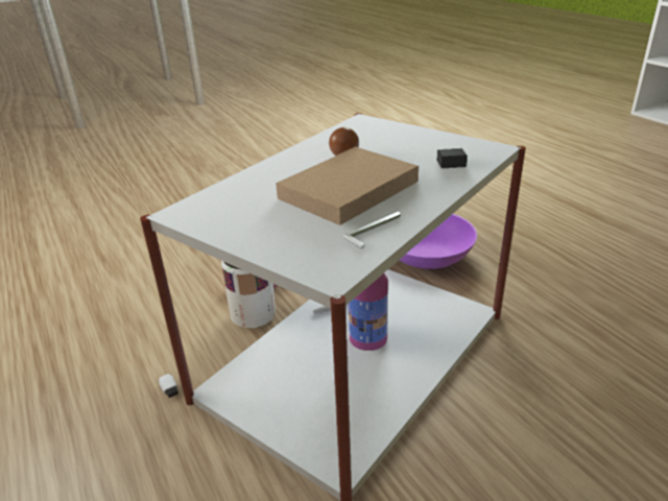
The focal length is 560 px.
Query: Give me the range from the camera to the box near (347, 184). Tell me briefly.
Result: The camera is 0.608m from the box near (347, 184).
Query: So which is further, the plug near (168, 385) or the point at (62, 332)? Tell me briefly.
Result: My answer is the point at (62, 332).
Query: If I'm looking through this camera, how far away is the point at (249, 287)? Tell me briefly.
Result: Around 0.830m.
Query: Camera-to-bottle near (370, 316) range? Tell me briefly.
Result: Estimated at 0.770m.
